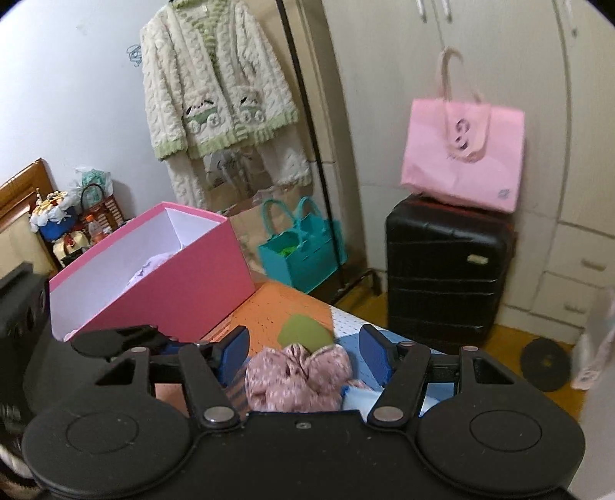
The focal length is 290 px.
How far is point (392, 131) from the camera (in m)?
0.791
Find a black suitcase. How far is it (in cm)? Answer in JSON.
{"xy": [449, 257], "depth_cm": 66.4}
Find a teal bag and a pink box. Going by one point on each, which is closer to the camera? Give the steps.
Teal bag: pixel (298, 257), depth ≈ 100.4 cm
Pink box: pixel (186, 295), depth ≈ 29.6 cm
Comparison: 29.6 < 100.4
Closer: pink box
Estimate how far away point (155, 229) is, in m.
0.439
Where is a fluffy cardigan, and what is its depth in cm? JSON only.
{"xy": [216, 87], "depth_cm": 83.0}
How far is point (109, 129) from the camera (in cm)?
111.1
